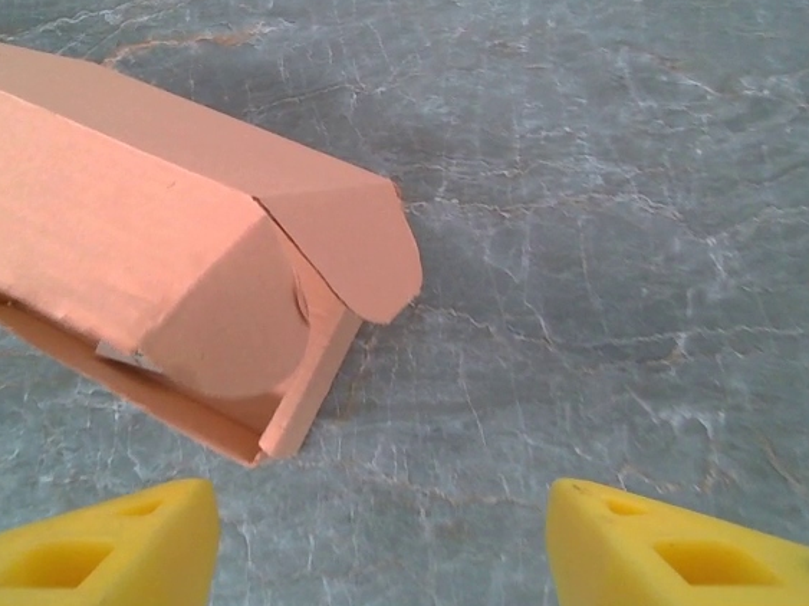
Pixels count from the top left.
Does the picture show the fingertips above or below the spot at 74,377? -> below
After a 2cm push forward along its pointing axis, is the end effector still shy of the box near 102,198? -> yes
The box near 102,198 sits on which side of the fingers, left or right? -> left
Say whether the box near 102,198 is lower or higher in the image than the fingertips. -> higher
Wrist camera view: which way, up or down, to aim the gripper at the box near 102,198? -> up
